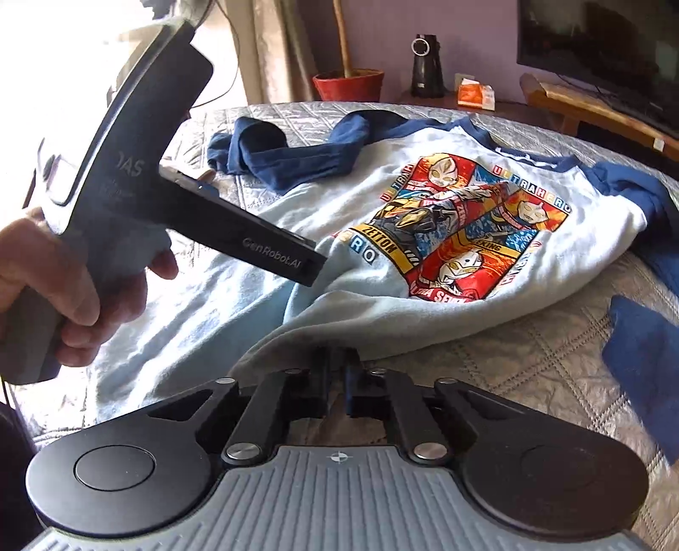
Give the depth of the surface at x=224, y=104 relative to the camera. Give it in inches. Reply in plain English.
Estimated at 42.0 in.

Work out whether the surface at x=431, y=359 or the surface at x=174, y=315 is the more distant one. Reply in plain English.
The surface at x=174, y=315 sits farther back.

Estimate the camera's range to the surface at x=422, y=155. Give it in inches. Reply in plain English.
Looks like 12.5 in.

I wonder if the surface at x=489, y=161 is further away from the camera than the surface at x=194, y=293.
Yes

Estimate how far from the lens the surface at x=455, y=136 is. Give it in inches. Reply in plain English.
About 13.5 in.

